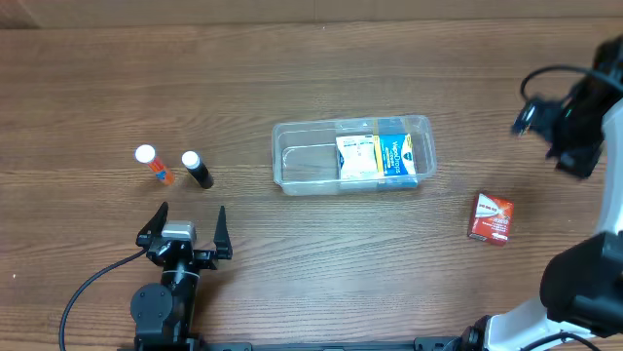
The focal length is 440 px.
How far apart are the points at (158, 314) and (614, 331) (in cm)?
53.6
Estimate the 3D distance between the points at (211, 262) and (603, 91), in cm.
58.7
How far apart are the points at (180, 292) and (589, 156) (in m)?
0.655
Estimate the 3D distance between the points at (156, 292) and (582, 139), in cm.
63.2
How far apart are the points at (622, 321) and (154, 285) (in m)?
0.552
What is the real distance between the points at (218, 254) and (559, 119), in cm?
57.1
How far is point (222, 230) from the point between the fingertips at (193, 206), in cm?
8.2
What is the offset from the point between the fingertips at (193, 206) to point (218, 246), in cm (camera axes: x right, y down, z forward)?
5.3, 6.0, -4.9
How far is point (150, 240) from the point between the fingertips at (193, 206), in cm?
9.4
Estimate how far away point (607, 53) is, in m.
0.611
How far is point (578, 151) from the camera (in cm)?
68.0
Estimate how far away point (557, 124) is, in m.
0.667
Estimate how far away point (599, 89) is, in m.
0.539
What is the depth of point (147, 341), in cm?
61.1
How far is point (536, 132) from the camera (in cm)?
68.2
